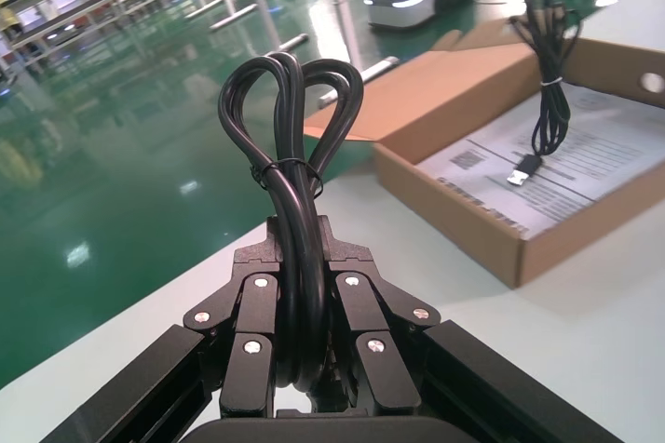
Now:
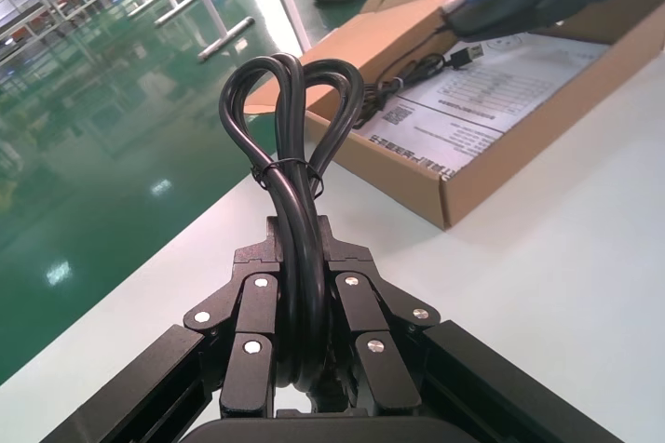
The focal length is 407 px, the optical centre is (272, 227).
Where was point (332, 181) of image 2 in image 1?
[391, 216]
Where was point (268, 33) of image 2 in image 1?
[319, 52]
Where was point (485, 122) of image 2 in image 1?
[564, 182]
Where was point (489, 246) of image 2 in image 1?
[562, 314]
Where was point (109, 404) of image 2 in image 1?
on the gripper
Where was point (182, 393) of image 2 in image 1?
on the gripper
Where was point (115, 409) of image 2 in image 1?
on the gripper
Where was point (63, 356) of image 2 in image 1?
[93, 350]
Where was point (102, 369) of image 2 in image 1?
hidden
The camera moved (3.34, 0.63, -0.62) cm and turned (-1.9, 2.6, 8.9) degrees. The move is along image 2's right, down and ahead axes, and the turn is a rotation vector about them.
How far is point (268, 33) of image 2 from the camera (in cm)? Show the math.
Same point in image 1: (319, 52)
Lens distortion: small
Without the rotation = (319, 52) rotated by (1.9, -2.6, -8.9) degrees = (272, 32)
Shift in x = 272 − 268 = 4 px, too small to triangulate
Estimated depth ≈ 239.2 cm
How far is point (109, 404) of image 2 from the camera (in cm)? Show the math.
Same point in image 1: it moves with the camera, so can't triangulate
Estimated depth ≈ 8.0 cm
